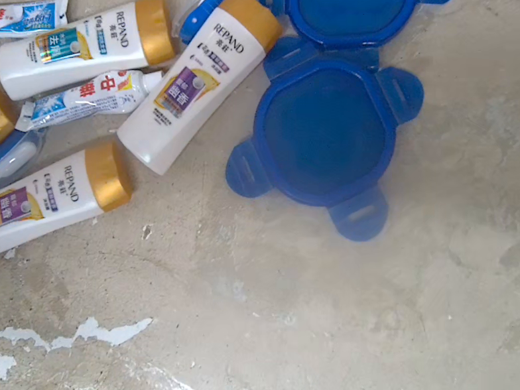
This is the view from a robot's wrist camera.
Does the white bottle near (241, 30) stretch wider than 1.7 cm? (yes/no)
Yes
